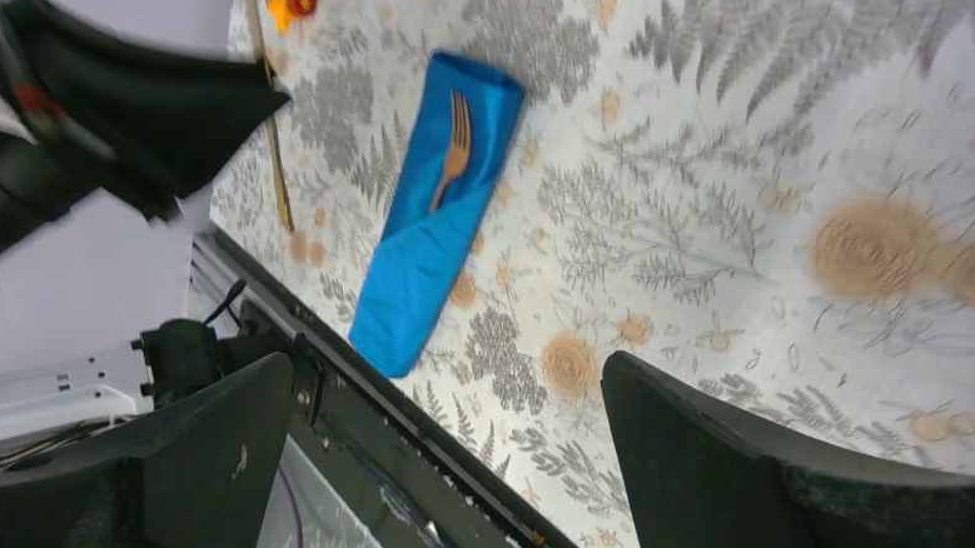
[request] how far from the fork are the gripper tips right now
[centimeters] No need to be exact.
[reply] 27
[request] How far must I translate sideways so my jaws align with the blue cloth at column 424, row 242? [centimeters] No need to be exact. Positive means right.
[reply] -2
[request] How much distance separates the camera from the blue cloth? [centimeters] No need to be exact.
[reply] 41
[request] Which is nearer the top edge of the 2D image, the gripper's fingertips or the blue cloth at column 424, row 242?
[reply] the blue cloth at column 424, row 242
